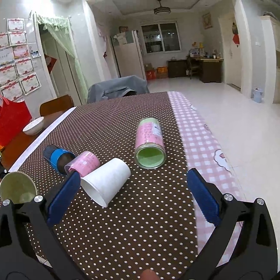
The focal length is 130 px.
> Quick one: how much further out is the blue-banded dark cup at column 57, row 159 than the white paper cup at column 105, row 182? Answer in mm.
64
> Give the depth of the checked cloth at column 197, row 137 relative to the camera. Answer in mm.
356
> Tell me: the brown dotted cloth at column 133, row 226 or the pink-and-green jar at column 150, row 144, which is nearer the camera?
brown dotted cloth
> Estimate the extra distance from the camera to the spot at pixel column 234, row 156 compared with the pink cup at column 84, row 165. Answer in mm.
837
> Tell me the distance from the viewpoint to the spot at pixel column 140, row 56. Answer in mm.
3187
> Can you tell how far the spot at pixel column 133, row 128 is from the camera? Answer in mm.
456
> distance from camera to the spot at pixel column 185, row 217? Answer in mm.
190
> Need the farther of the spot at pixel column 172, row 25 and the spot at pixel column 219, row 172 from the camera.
spot at pixel column 172, row 25
